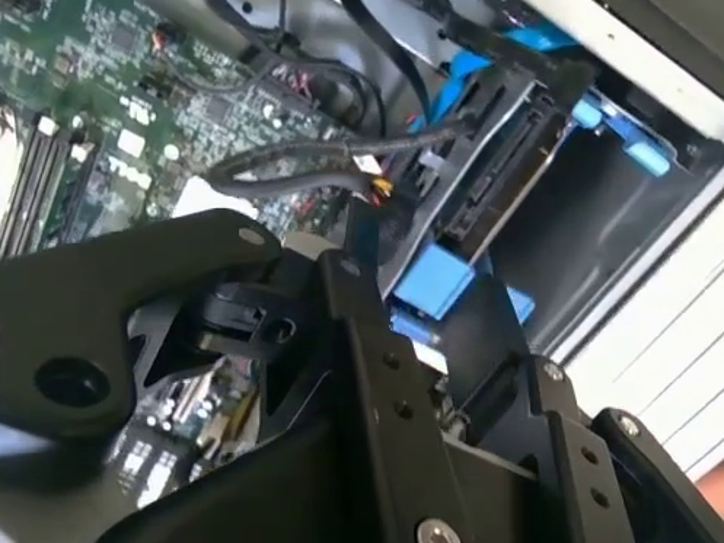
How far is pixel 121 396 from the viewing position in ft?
0.225

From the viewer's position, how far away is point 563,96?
0.511 feet

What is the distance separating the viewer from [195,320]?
0.104 metres

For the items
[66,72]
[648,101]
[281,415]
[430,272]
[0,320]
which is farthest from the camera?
[66,72]

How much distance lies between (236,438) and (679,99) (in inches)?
13.79

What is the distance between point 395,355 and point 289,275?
3.0 cm

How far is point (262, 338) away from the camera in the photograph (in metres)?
0.112

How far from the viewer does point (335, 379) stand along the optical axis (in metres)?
0.092

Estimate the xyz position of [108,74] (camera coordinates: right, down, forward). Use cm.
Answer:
(-14.2, -11.0, 33.4)

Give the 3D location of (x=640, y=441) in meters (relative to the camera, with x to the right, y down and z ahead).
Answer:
(0.054, 0.033, 0.107)

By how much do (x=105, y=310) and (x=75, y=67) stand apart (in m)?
0.309

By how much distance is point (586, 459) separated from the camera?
0.091 meters

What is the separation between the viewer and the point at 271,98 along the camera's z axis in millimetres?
332

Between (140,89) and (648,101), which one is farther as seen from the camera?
(140,89)

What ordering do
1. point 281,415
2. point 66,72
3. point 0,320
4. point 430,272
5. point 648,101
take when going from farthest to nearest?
point 66,72 → point 430,272 → point 648,101 → point 281,415 → point 0,320

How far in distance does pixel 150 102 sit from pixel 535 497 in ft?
1.048

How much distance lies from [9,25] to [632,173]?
332 millimetres

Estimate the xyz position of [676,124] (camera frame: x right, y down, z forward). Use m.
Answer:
(0.105, -0.049, 0.187)

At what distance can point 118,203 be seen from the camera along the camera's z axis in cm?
36.8

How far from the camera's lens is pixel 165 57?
327mm

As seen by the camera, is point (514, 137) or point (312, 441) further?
point (514, 137)

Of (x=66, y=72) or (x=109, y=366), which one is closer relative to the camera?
(x=109, y=366)

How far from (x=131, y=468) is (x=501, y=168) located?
365mm
